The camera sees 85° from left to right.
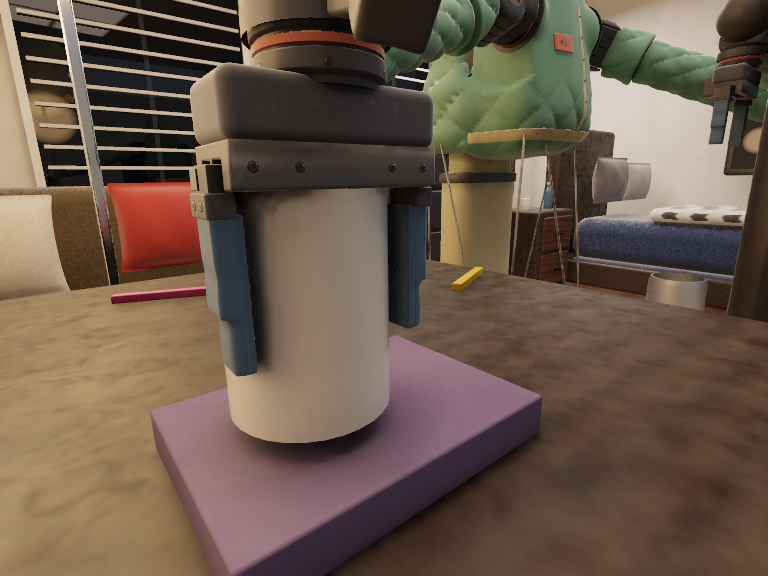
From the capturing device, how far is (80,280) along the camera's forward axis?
2.072 meters

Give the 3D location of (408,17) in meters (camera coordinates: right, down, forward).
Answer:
(0.007, -0.079, 0.122)

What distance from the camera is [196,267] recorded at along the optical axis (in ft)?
7.879

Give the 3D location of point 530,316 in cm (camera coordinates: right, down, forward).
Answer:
(19.6, 3.8, 56.1)

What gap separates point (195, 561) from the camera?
0.204 metres

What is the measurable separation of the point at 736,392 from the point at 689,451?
0.402 ft

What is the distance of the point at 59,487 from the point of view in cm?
25.6

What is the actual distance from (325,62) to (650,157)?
5105 mm

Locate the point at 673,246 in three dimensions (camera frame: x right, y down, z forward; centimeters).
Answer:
(213.4, -30.6, 309.6)

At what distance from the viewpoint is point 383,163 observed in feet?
0.676

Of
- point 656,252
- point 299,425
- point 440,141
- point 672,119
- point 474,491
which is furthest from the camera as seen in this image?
point 672,119

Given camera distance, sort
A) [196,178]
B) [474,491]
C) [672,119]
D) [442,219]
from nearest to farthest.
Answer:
[196,178]
[474,491]
[442,219]
[672,119]

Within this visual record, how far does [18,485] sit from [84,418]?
77 mm

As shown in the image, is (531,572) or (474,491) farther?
(474,491)

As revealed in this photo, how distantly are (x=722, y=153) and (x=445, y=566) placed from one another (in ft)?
16.237

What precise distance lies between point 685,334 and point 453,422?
380 millimetres

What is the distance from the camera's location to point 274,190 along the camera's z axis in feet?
0.579

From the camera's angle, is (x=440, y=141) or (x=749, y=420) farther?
(x=440, y=141)

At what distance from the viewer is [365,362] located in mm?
228

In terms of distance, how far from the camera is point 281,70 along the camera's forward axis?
17.1cm

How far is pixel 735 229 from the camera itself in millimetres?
2841

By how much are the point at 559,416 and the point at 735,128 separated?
0.861 meters
